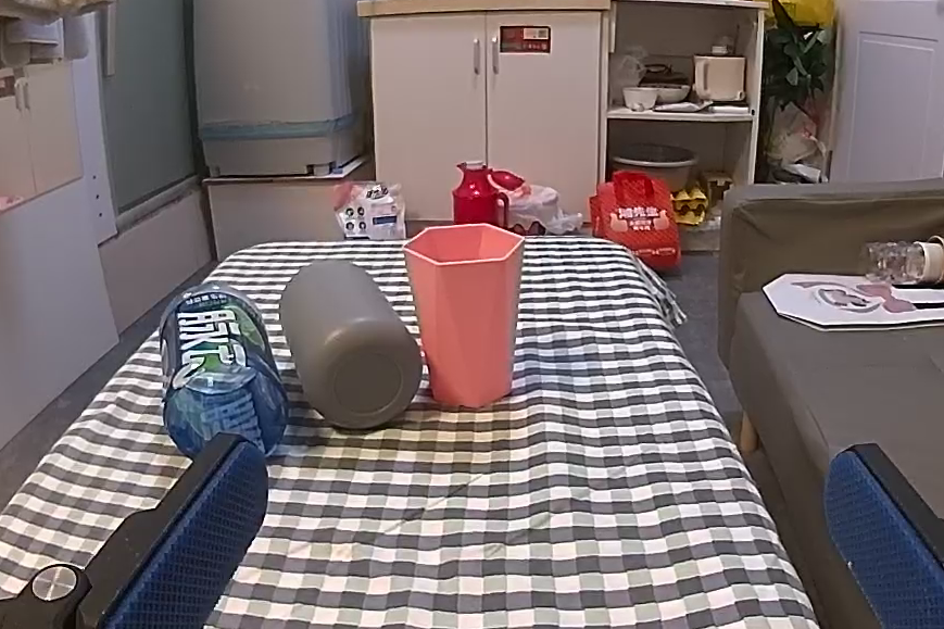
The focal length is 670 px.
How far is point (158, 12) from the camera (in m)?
1.677
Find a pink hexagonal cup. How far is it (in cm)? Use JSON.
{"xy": [463, 271], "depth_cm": 35.6}
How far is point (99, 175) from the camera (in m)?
1.442
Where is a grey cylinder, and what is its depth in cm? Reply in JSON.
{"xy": [354, 354], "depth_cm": 34.6}
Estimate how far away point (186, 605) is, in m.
0.073
